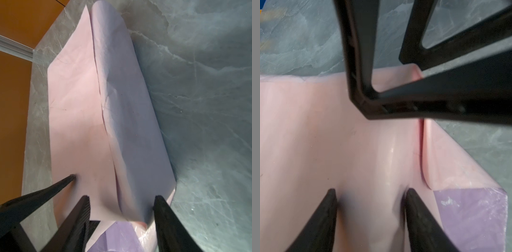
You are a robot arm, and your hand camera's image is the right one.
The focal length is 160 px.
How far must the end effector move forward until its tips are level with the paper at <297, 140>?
approximately 3.6 cm
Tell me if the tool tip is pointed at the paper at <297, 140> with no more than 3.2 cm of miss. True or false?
false
